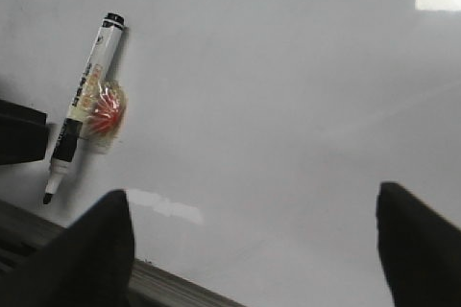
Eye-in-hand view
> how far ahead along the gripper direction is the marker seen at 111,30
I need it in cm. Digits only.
24.4
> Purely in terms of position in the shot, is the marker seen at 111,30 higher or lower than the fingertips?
higher
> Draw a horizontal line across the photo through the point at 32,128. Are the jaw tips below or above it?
below
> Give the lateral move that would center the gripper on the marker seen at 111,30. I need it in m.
0.103 to the left
